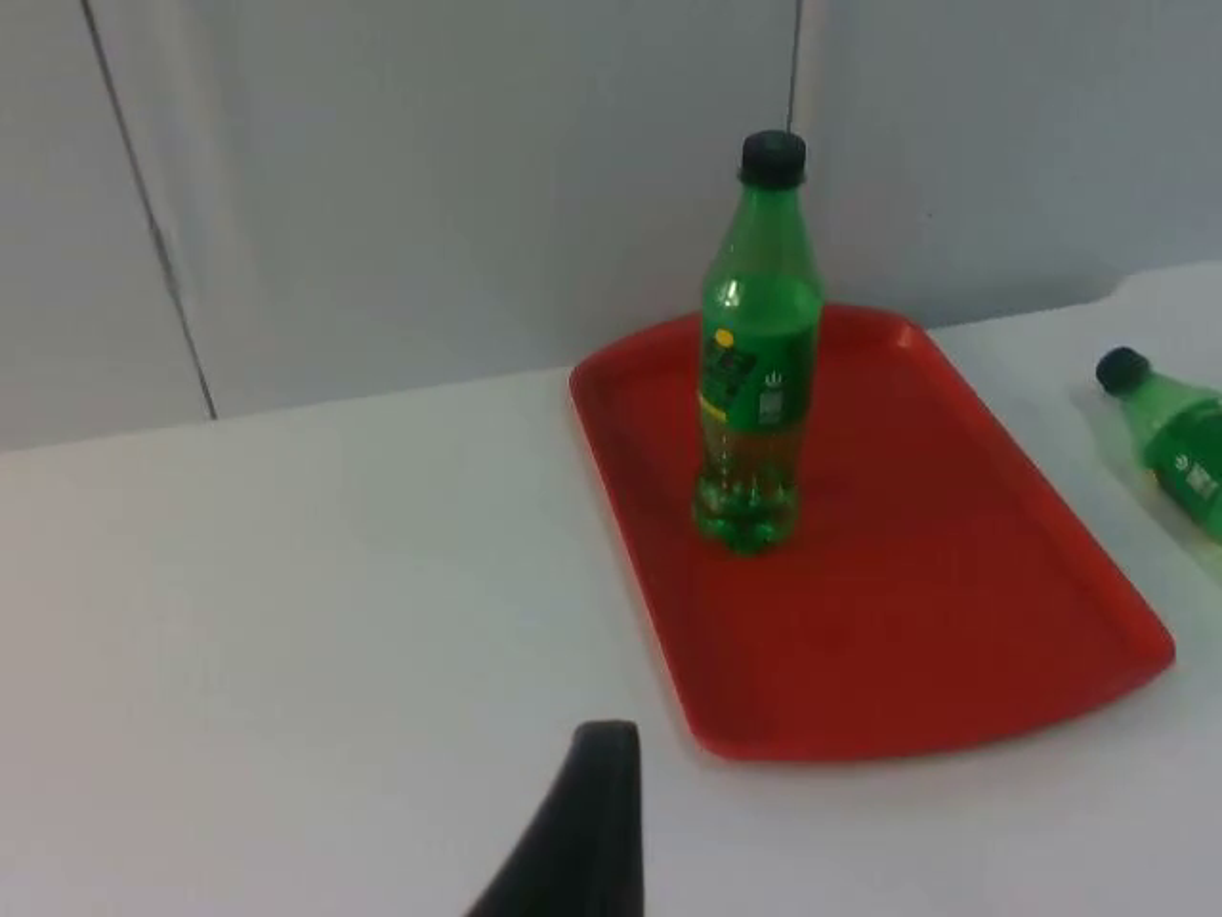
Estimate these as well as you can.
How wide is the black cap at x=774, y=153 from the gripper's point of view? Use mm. 28 millimetres
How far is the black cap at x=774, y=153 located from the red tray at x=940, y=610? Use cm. 26.4 centimetres
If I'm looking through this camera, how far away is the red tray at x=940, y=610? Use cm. 63.6 centimetres
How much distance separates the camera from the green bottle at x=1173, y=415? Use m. 0.689 metres
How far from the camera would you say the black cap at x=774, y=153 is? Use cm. 52.8 centimetres
